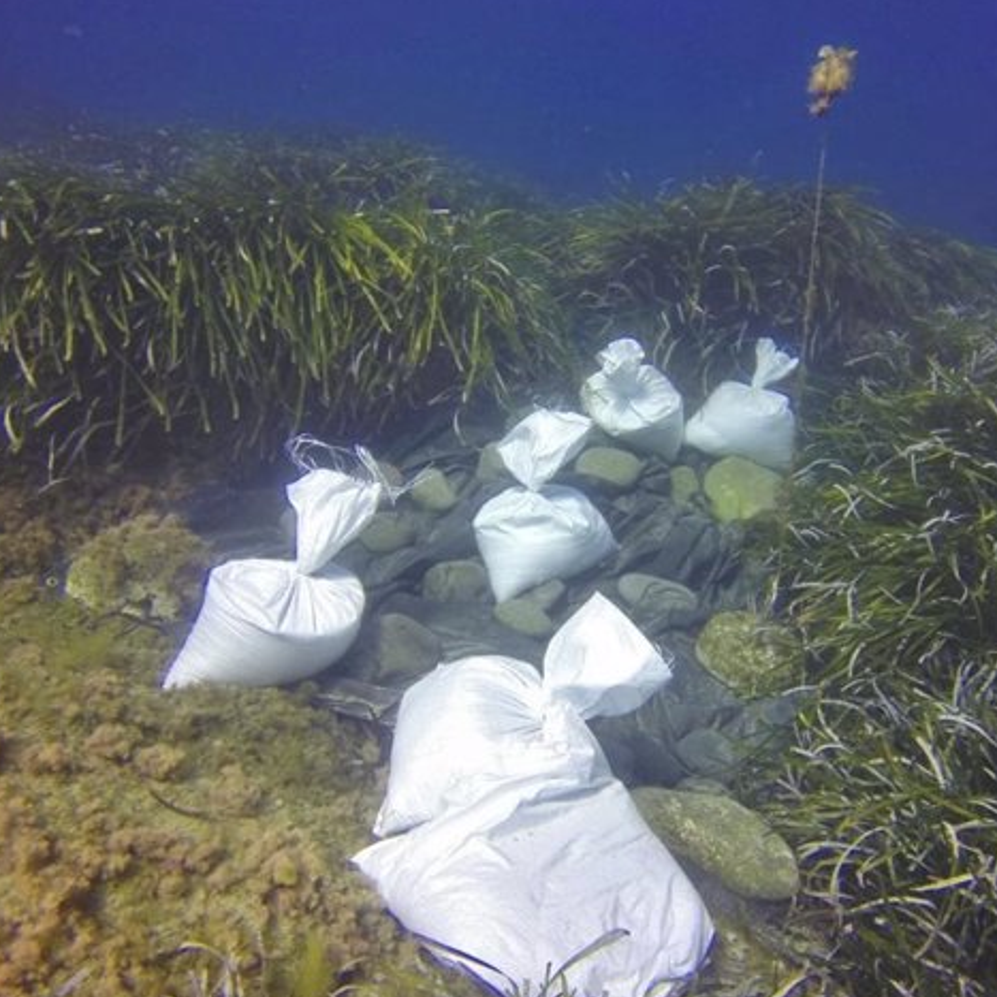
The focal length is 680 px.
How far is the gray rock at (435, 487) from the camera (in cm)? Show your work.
Edges: (406, 494), (457, 494)
Actual span ~ 29.2 cm
Apparent span = 457 - 406 = 51 px
Distance from the camera = focal length * actual span / apparent span = 680 * 29.2 / 51 = 389.3 cm
